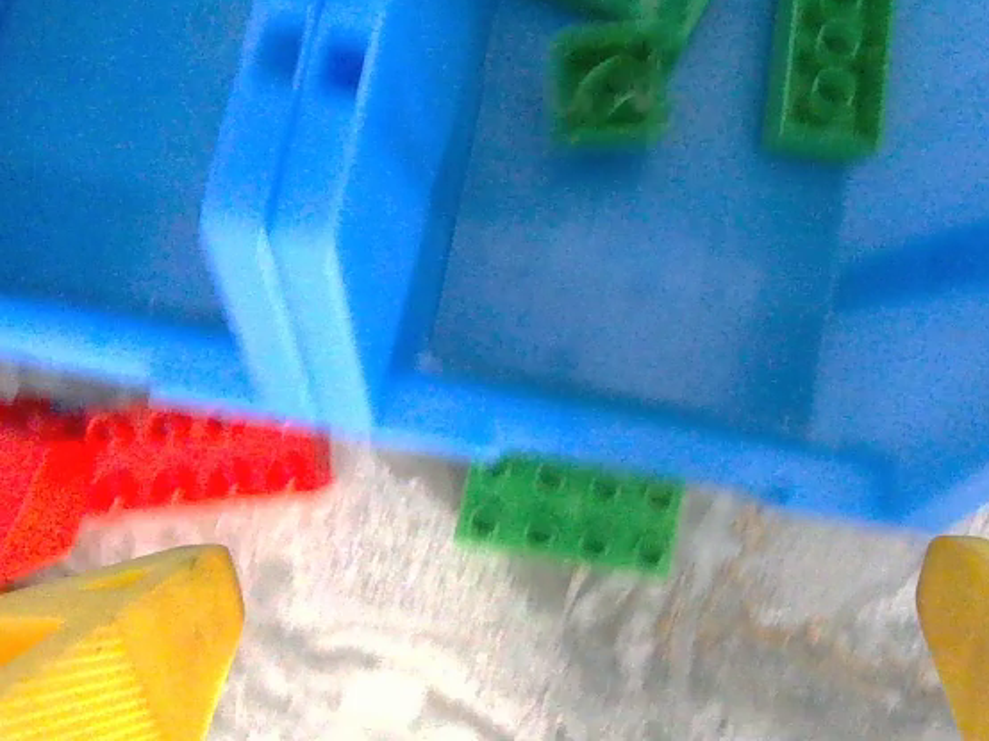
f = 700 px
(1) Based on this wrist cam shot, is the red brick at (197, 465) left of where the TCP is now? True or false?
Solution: true
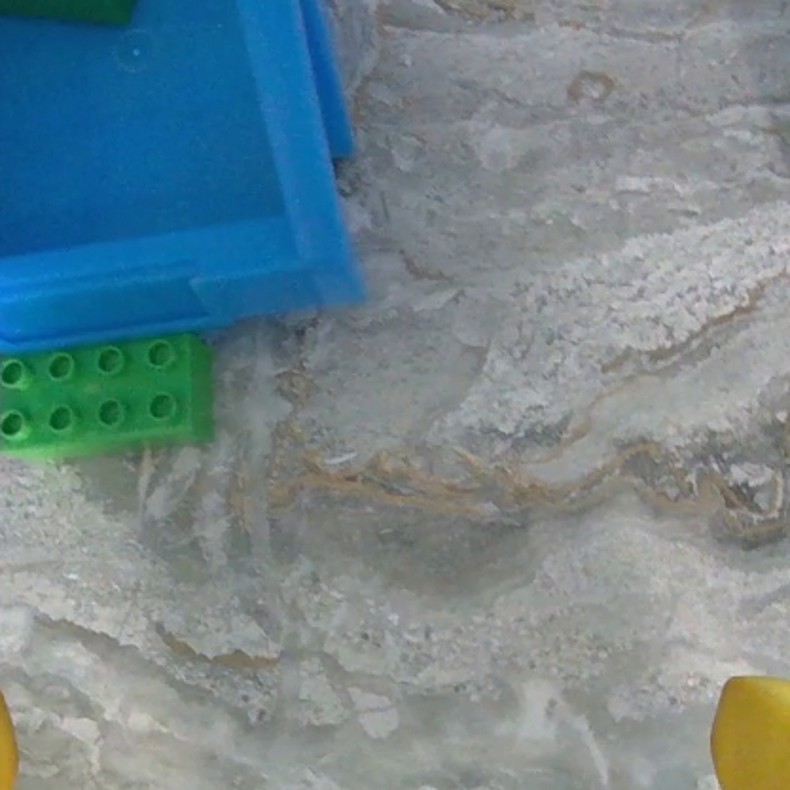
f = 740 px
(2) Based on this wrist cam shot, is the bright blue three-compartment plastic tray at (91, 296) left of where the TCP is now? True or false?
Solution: true
